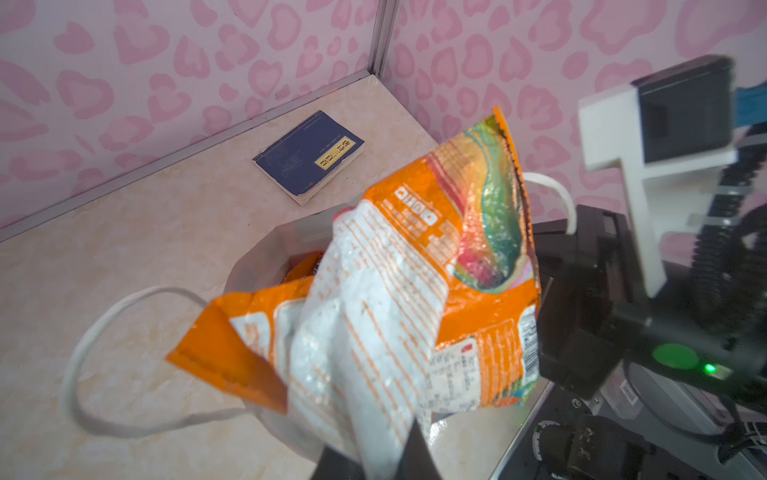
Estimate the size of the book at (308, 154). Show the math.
Physical size ≈ 18.3 cm
Opposite edges: (276, 183), (341, 125)
Size in the image = √((341 − 276)² + (183 − 125)²) = 87 px
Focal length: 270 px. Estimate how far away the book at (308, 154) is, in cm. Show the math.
Distance = focal length × physical size / size in the image = 270 × 18.3 / 87 = 56.8 cm
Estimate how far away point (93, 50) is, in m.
0.34
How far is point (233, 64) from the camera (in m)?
0.47
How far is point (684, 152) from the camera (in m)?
0.11
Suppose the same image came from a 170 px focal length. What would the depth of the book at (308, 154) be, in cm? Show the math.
Distance = focal length × physical size / size in the image = 170 × 18.3 / 87 = 35.8 cm
